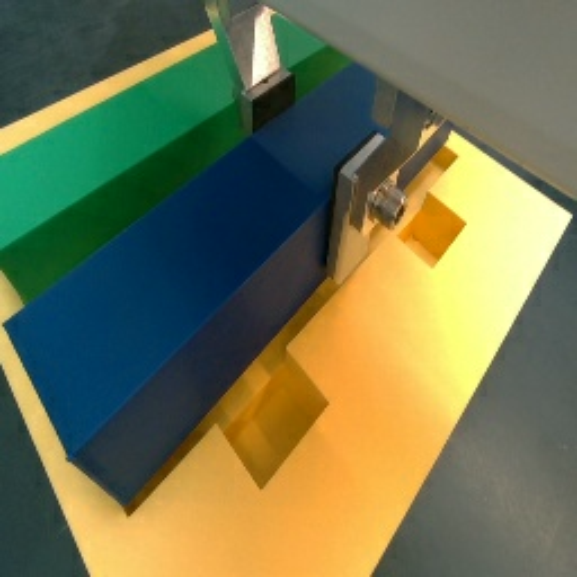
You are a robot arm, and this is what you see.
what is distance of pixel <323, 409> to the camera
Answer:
132 millimetres
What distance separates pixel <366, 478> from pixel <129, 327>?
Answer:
81 millimetres
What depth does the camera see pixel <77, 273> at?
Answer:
95 millimetres
